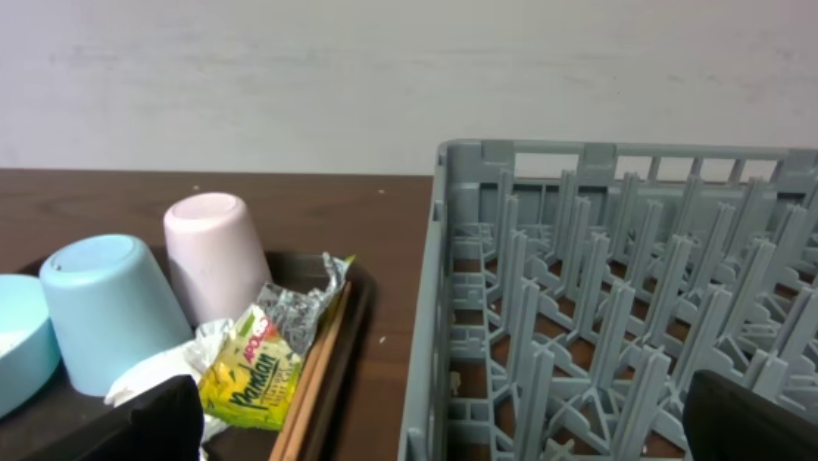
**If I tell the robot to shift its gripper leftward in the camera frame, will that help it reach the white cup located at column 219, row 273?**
yes

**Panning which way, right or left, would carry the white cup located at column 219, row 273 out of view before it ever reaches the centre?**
right

